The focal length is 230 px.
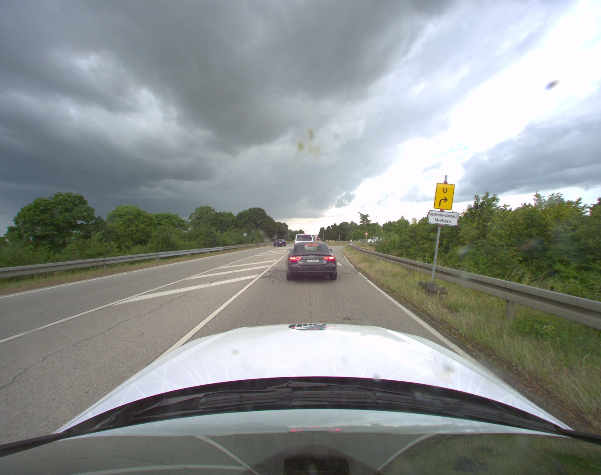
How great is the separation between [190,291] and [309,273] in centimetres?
361

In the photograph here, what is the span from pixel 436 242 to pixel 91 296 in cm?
2642

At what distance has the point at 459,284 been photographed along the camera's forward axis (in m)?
4.99

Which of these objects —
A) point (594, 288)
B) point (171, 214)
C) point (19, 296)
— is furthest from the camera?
point (171, 214)

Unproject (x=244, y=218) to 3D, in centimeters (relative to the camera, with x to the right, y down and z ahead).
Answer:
(-1882, -624, 7782)

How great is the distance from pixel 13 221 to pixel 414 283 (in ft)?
150

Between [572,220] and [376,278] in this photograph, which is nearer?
[376,278]

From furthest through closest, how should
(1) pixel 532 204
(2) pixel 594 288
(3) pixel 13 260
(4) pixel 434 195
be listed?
1. (1) pixel 532 204
2. (3) pixel 13 260
3. (4) pixel 434 195
4. (2) pixel 594 288

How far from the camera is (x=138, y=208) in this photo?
4507cm

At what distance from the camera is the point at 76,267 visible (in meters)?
9.66

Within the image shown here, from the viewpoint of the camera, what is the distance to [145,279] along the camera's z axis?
9.20 metres

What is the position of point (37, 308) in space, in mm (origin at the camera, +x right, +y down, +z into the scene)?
(-6102, 1618, 5488)

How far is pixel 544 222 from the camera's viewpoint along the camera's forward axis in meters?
13.0

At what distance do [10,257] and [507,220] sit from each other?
2606 cm

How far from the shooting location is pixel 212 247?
2859 centimetres

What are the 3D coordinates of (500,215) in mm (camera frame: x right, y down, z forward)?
(14172, -1556, 16091)

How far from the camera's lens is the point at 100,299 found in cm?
607

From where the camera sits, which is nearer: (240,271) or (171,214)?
(240,271)

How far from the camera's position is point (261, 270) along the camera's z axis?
11.1 metres

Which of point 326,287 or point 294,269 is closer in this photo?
point 326,287

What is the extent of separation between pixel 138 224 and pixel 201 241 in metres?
27.2

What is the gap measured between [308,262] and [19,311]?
6991 mm

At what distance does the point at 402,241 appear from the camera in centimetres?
3232
